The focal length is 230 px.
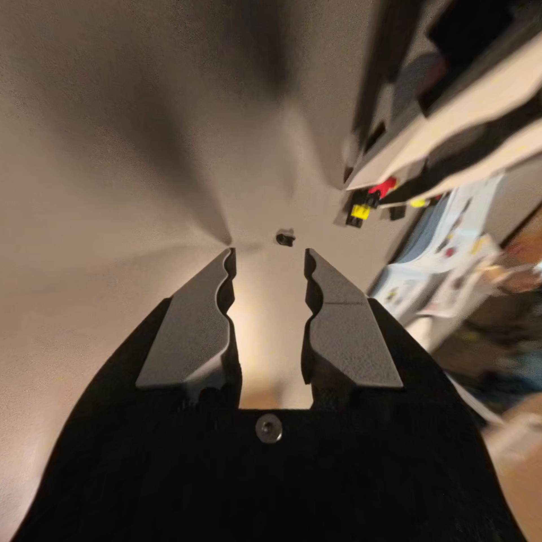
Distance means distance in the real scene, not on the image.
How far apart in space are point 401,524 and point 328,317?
0.05 m

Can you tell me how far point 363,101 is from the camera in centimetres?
14.1

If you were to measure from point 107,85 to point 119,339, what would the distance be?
5.70 inches

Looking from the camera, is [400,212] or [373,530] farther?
[400,212]

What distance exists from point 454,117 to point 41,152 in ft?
0.60

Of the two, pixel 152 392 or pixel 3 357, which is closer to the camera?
pixel 152 392

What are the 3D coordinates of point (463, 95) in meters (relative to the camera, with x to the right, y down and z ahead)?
(0.082, -0.075, 0.097)

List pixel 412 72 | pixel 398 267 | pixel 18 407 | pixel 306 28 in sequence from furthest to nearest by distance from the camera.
pixel 398 267 > pixel 18 407 > pixel 412 72 > pixel 306 28

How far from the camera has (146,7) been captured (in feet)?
0.28

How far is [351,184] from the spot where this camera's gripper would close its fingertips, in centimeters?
7.4

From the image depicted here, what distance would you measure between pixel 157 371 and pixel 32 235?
3.95 inches

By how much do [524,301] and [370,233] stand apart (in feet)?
9.81

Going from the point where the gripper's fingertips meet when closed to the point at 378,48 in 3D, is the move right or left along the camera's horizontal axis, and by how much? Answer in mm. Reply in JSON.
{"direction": "right", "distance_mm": 61}

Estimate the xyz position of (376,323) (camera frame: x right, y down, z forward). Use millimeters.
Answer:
(38, 19, 81)

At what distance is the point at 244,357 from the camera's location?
0.23 meters

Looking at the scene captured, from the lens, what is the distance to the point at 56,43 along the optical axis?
0.265ft

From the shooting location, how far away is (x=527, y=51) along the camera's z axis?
83mm

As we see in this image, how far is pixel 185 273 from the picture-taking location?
0.501 ft

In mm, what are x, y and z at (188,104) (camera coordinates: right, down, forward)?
(-38, -78, 106)

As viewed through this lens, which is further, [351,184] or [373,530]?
[351,184]

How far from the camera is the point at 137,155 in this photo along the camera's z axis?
108 mm

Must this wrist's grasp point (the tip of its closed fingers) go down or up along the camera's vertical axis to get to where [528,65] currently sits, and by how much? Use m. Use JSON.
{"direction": "up", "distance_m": 0.065}

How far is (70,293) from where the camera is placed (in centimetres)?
12.8

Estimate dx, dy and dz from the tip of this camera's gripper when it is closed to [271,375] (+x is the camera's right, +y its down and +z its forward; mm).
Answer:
(1, 138, 118)

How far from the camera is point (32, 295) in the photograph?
0.12 m

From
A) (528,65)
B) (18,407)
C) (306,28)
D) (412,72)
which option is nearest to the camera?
(528,65)
